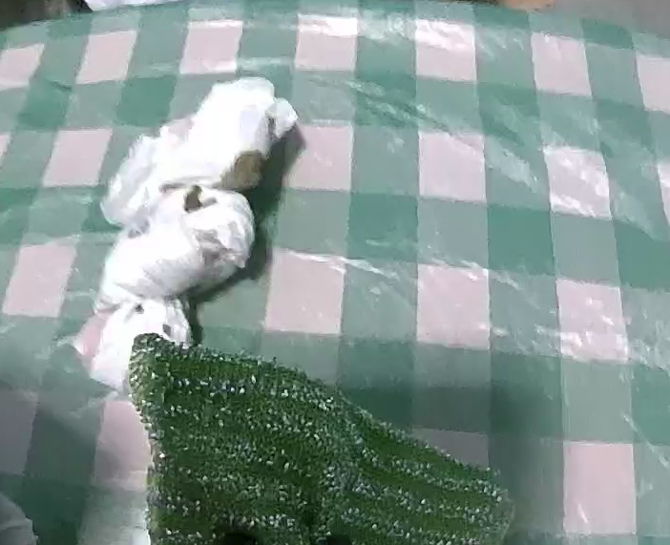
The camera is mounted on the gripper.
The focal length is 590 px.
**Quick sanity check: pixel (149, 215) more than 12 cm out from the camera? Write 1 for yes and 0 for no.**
1

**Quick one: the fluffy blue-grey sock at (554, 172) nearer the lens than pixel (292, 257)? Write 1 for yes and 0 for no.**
no fluffy blue-grey sock visible

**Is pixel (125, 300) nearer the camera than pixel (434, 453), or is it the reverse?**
pixel (434, 453)

